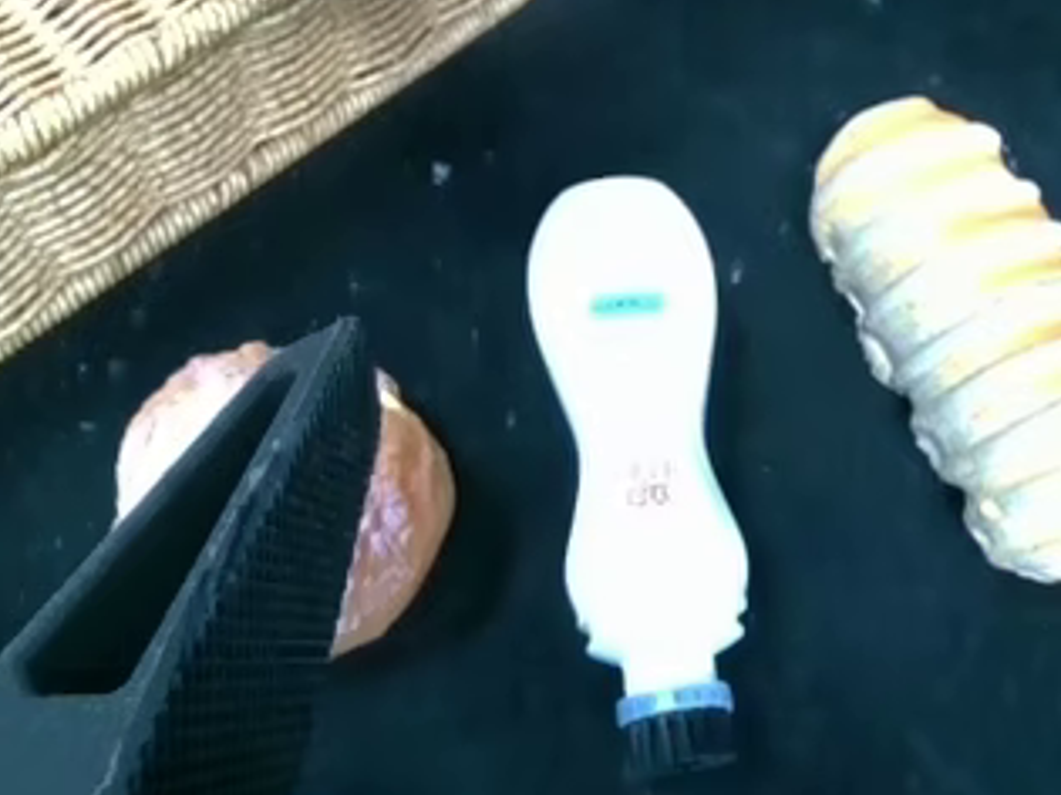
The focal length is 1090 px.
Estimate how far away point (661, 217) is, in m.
0.29
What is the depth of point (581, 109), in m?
0.34
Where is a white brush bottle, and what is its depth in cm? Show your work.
Location: (624, 277)
Edge pixels: (610, 178), (675, 771)
Apparent span = √((675 - 610)² + (771 - 178)²) = 597 px
Physical span ≈ 14.8 cm
Depth = focal length × physical span / apparent span = 1090 × 14.8 / 597 = 27.0 cm
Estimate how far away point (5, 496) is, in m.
0.27
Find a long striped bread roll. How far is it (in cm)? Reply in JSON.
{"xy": [991, 341], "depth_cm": 27.8}
